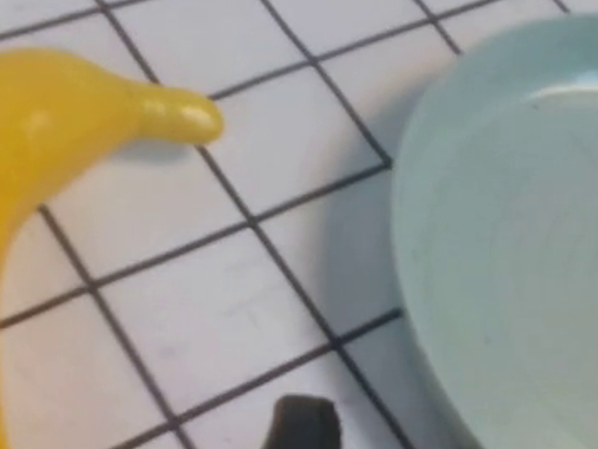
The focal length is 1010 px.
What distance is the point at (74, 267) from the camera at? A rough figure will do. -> Roughly 24 cm.
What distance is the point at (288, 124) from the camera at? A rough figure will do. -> Roughly 28 cm.
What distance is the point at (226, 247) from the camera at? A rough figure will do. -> Roughly 26 cm.
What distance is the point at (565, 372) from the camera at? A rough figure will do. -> Roughly 25 cm.
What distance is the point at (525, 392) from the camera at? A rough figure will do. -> Roughly 24 cm.
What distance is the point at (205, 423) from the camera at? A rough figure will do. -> Roughly 23 cm.
